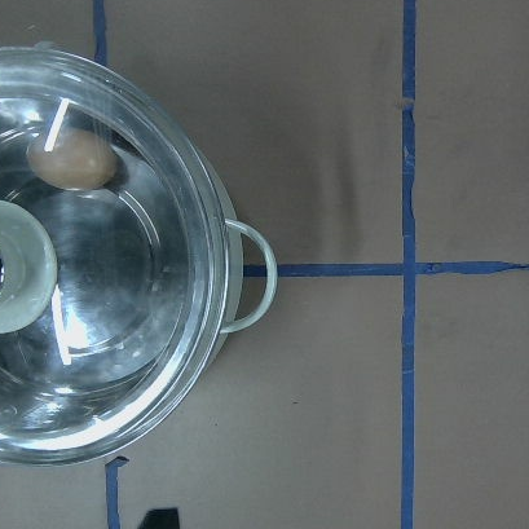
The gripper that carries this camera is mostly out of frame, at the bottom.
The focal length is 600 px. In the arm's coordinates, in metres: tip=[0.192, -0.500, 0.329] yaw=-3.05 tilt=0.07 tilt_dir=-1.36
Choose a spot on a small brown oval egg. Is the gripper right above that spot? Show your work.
Small brown oval egg: pixel (80, 162)
Going straight down, the gripper lands at: (334, 363)
Gap right in the image ≈ -0.170 m
Gap up in the image ≈ 0.148 m
Image right, in the arm's axes = (cos(yaw), sin(yaw)) = (cos(-3.05), sin(-3.05)) = (-0.996, -0.091)
Image up, in the arm's axes = (-sin(yaw), cos(yaw)) = (0.091, -0.996)
Move = gap right × image right + gap up × image up = -0.170 × (-0.996, -0.091) + 0.148 × (0.091, -0.996) = (0.183, -0.132) m
Target = tip + move = (0.192, -0.500) + (0.183, -0.132) = (0.375, -0.632) m
Distance to move = √(0.183² + (-0.132)²) = 0.226 m
Lined up (within 0.02 m)? 0.226 ≥ 0.02, so no
